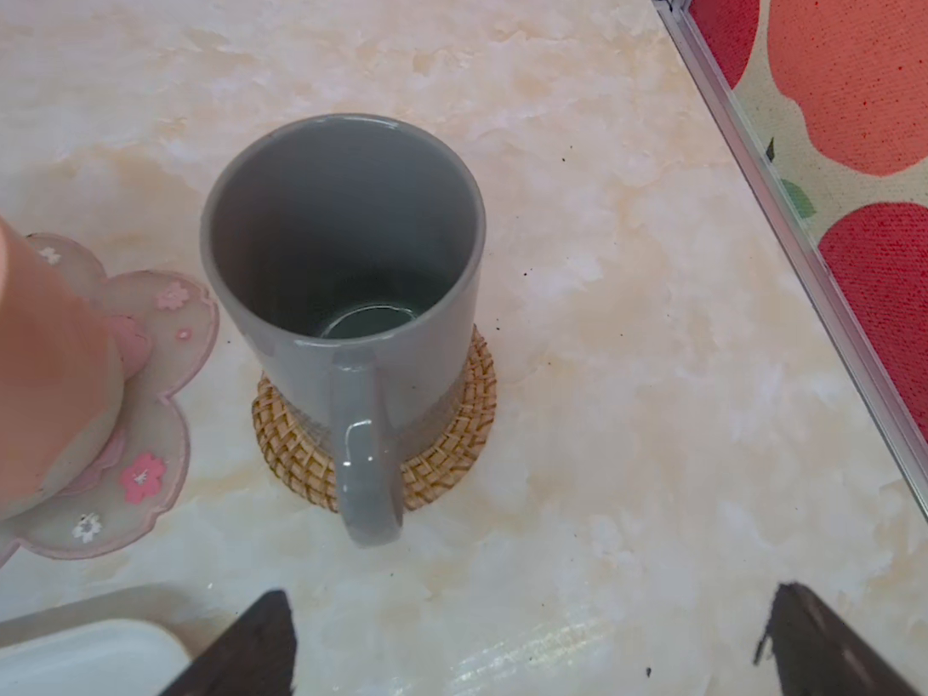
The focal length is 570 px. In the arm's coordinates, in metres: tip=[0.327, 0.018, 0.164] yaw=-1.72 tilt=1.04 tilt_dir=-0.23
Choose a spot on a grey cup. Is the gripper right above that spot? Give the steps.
Grey cup: at (308, 355)
Going straight down, the gripper lands at: (473, 657)
Error right in the image: about -0.053 m
Error up in the image: about 0.061 m
Image right, in the arm's axes = (cos(yaw), sin(yaw)) = (cos(-1.72), sin(-1.72)) = (-0.149, -0.989)
Image up, in the arm's axes = (-sin(yaw), cos(yaw)) = (0.989, -0.149)
Move = error right * image right + error up * image up = -0.053 * (-0.149, -0.989) + 0.061 * (0.989, -0.149) = (0.068, 0.043) m
New position = tip + move = (0.327, 0.018) + (0.068, 0.043) = (0.395, 0.061) m
Length of the move = sqrt(0.068^2 + 0.043^2) = 0.080 m
Lined up (within 0.02 m)? 0.080 >= 0.02, so no
